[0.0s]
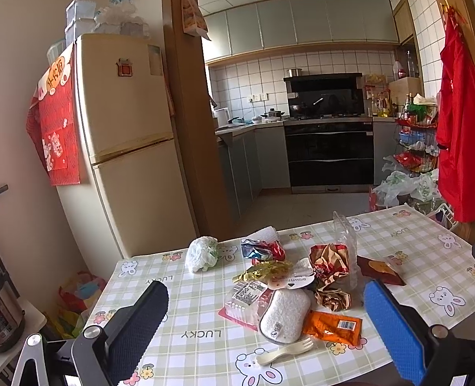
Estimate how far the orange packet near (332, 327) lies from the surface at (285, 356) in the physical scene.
11.3cm
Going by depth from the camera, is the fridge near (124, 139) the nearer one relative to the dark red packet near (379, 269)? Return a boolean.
false
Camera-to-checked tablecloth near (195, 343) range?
44.4cm
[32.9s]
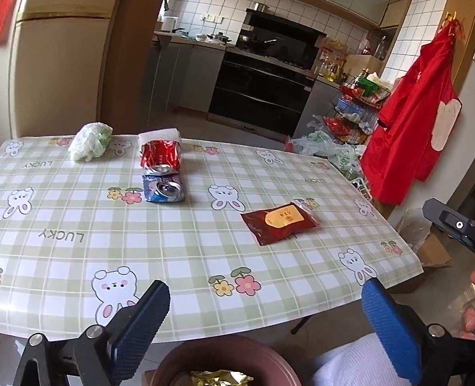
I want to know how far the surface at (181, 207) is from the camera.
47.3cm
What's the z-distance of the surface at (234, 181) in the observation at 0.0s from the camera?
195.2cm
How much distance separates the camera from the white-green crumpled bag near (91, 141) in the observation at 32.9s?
49.3cm
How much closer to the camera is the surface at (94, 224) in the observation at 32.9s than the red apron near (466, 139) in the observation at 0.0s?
31.2cm
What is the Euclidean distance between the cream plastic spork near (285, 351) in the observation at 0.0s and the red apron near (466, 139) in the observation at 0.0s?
111.2cm
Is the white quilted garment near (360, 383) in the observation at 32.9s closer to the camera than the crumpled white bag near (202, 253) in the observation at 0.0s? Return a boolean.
true
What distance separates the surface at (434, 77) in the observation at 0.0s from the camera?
124.6cm
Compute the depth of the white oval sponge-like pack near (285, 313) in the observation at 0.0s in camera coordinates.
44.6cm
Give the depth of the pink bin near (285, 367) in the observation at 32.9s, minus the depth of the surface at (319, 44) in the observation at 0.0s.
-183.2cm
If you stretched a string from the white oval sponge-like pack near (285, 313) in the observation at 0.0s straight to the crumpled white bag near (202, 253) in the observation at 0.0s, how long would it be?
32.7cm
